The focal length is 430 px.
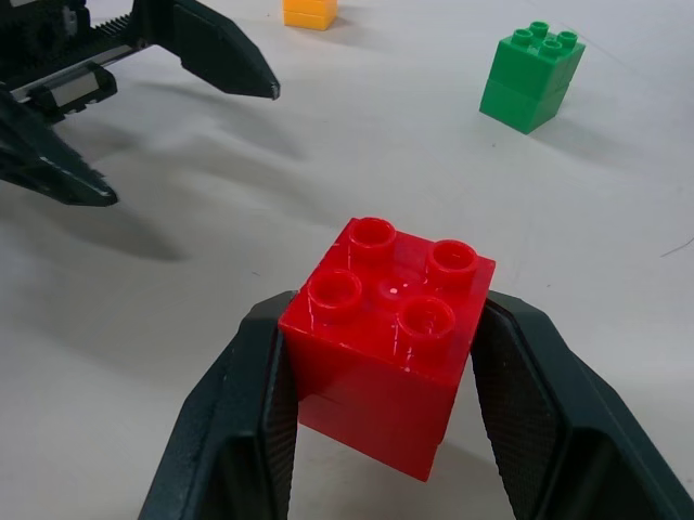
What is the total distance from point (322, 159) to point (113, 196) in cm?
10.1

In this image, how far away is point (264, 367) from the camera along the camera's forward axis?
0.07 metres

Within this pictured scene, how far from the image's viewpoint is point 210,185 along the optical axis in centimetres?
19.0

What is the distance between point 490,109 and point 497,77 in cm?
1.8

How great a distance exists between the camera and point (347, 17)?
322mm

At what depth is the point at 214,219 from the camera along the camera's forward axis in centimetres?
17.7

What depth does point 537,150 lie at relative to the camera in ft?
0.72

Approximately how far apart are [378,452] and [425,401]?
2.4 centimetres

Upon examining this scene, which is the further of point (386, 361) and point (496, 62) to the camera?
point (496, 62)

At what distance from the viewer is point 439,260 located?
87 millimetres

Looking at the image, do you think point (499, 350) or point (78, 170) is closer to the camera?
point (499, 350)

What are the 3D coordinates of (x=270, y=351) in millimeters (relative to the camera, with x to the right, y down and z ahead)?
(-12, 16, 73)

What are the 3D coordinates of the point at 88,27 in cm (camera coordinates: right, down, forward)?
(-10.5, -9.7, 17.6)

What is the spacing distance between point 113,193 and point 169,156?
3.18 inches

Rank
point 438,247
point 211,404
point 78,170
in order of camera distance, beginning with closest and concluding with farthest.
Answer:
point 211,404, point 438,247, point 78,170

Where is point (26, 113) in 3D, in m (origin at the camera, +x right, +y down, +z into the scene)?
(-0.095, -0.044, 0.127)

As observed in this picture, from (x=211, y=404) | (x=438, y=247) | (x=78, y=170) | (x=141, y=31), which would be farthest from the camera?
(x=141, y=31)

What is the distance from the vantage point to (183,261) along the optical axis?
16.1 cm

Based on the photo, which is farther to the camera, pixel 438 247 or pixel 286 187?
pixel 286 187

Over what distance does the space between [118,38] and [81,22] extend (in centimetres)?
1.4

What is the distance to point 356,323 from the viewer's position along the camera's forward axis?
7.7 cm

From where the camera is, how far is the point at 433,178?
200 mm

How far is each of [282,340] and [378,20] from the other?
315mm
